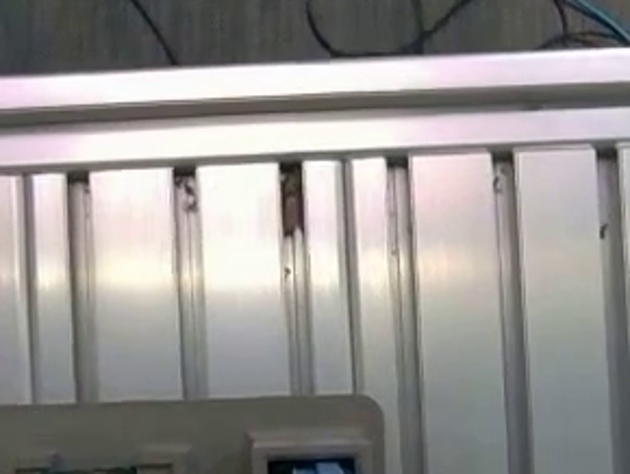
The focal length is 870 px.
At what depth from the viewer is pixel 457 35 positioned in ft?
4.054

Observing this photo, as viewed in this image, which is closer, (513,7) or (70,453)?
(70,453)

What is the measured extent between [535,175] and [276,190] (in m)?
0.098

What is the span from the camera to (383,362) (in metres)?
0.319

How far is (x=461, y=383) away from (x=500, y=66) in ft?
0.395

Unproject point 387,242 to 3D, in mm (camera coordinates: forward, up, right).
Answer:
(327, -3, 27)

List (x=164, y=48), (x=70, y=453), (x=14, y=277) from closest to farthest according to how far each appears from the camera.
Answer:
(x=70, y=453), (x=14, y=277), (x=164, y=48)

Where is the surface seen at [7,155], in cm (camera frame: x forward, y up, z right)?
(32.6, 3.0, -11.5)

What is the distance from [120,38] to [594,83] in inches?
38.19

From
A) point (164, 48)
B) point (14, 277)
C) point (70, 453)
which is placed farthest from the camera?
point (164, 48)

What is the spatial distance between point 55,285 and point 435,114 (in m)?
0.156

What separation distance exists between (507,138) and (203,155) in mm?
114

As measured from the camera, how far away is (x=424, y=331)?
1.057 ft

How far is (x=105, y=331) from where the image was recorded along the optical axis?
316 millimetres

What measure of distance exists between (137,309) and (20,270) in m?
0.046

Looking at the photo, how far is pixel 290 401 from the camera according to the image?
0.308m

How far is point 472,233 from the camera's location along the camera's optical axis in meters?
0.329

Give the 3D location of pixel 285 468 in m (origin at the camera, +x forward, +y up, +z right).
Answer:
(0.272, -0.075, -0.009)

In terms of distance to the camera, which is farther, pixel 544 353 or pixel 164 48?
pixel 164 48

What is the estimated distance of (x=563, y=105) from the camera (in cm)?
34.2

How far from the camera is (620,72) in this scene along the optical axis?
338mm

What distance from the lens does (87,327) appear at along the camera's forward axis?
320mm
